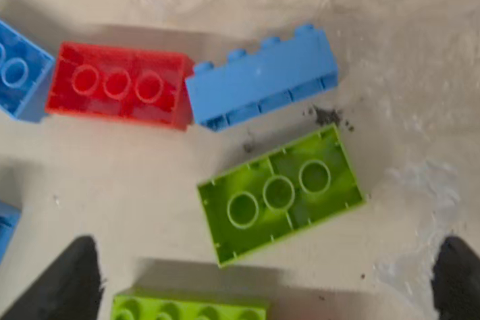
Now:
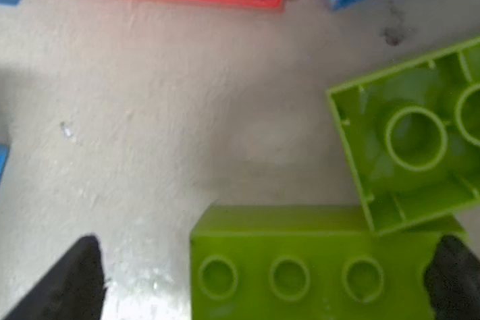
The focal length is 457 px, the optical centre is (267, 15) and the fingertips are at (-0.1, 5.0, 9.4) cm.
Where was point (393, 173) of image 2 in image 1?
[231, 230]
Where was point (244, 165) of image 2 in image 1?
[158, 224]
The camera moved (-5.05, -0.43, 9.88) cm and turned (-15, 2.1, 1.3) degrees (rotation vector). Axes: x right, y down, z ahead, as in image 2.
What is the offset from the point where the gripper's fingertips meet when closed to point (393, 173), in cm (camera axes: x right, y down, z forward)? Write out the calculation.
Same point in image 1: (231, 230)
Lens distortion: small
With the camera's turn undone = (231, 230) rotated by (15, -2.1, -1.3) degrees = (221, 98)
Shift in x = 221 - 393 = -172 px
Pixels from centre = 221 - 267 = -46 px
Depth = (focal length * move right - pixels from centre * move ahead) / shift = (457 * (-5.05) - (-46) * 9.88) / (-172) = (-2307.85 - (-454.48)) / (-172) = -1853.37 / (-172) = 10.8 cm
Right of the camera ≈ 3.0 cm
Down from the camera ≈ 3.5 cm
From the fingertips = (right, down, depth) - fingertips = (3.0, 3.5, 10.8) - (-0.1, 5.0, 9.4) = (3.1, -1.5, 1.4) cm
Between the fingers? no
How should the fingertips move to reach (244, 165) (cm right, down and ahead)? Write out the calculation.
Same point in image 1: (158, 224)
Lens distortion: small
With the camera's turn undone = (158, 224) rotated by (15, -2.1, -1.3) degrees = (153, 96)
Shift in x = 153 - 244 = -91 px
Pixels from centre = 153 - 267 = -114 px
Depth = (focal length * move right - pixels from centre * move ahead) / shift = (457 * (-5.05) - (-114) * 9.88) / (-91) = (-2307.85 - (-1126.32)) / (-91) = -1181.53 / (-91) = 13.0 cm
Right of the camera ≈ -0.7 cm
Down from the camera ≈ 4.0 cm
From the fingertips = (right, down, depth) - fingertips = (-0.7, 4.0, 13.0) - (-0.1, 5.0, 9.4) = (-0.6, -1.0, 3.6) cm
Between the fingers? no
